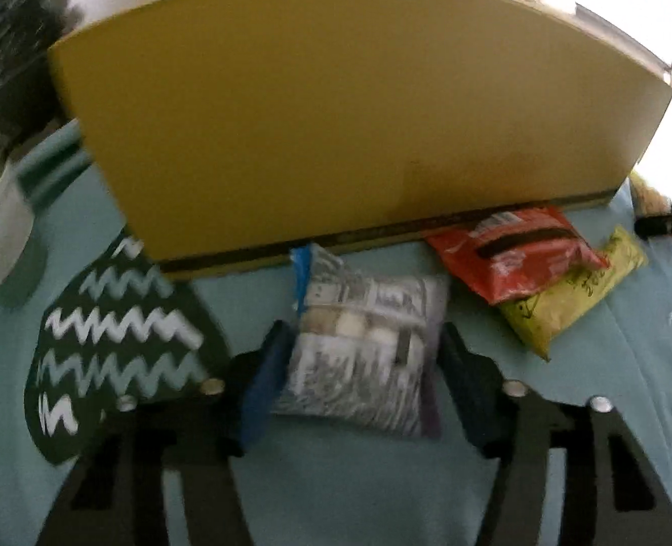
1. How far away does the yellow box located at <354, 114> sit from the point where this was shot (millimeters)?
It's roughly 89 millimeters from the lens.
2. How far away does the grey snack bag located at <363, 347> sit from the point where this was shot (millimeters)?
It's roughly 102 millimeters from the lens.
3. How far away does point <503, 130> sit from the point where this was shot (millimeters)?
It's roughly 102 millimeters from the lens.
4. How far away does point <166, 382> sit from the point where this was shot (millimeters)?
It's roughly 113 millimeters from the lens.
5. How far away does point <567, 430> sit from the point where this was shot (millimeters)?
It's roughly 60 millimeters from the lens.
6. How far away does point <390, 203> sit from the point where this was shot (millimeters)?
It's roughly 126 millimeters from the lens.
